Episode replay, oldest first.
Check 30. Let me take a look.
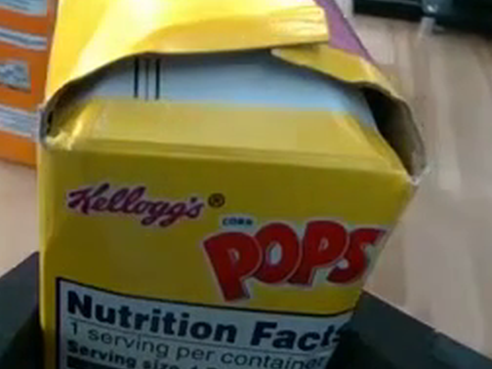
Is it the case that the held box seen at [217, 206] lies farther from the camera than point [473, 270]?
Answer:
nope
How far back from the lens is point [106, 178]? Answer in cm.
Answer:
around 6.1 cm
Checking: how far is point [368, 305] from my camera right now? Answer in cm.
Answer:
around 8.8 cm
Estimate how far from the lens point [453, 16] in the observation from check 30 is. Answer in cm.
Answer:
around 69.1 cm
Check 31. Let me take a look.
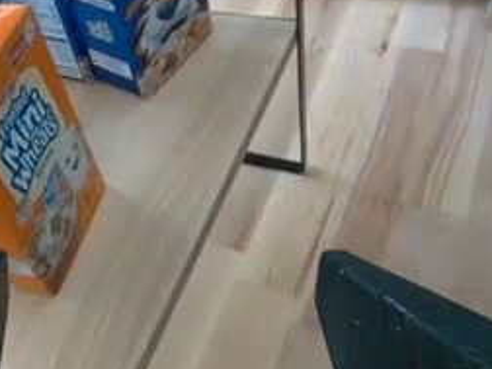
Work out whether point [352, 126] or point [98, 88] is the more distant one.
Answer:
point [352, 126]
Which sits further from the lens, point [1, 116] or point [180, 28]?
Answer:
point [180, 28]
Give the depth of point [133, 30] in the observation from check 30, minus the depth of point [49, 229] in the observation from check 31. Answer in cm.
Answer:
-21.8 cm
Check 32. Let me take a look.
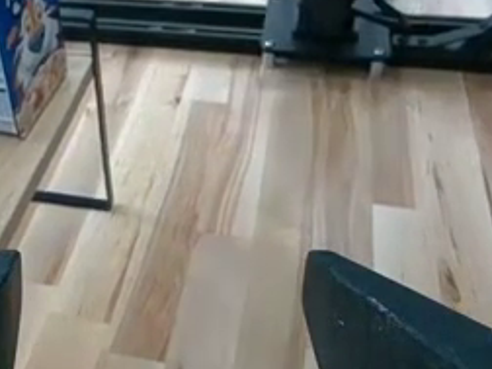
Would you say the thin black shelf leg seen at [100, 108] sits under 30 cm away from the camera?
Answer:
nope
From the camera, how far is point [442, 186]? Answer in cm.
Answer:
around 56.3 cm
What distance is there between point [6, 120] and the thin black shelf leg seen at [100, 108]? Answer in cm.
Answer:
around 19.2 cm
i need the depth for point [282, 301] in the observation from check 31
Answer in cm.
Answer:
around 45.2 cm
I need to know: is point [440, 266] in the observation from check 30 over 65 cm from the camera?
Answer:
nope
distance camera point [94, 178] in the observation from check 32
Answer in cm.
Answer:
around 54.0 cm
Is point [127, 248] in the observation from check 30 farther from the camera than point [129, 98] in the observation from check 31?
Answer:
nope
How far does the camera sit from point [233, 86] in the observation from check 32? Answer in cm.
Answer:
around 65.2 cm
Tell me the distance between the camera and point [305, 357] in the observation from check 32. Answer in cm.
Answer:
around 43.4 cm
